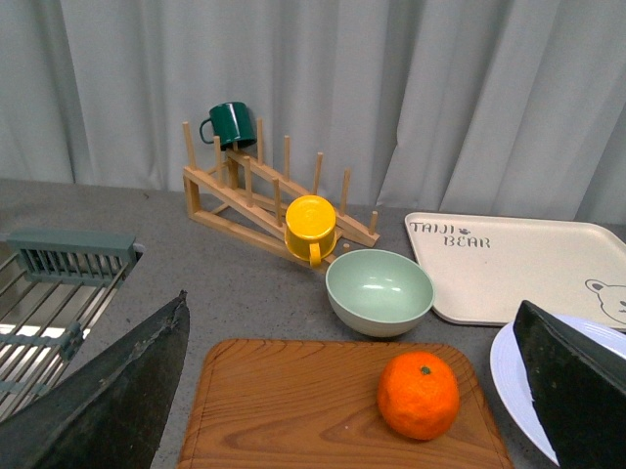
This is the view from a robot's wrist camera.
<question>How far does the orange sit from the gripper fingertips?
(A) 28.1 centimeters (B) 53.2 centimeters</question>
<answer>(A) 28.1 centimeters</answer>
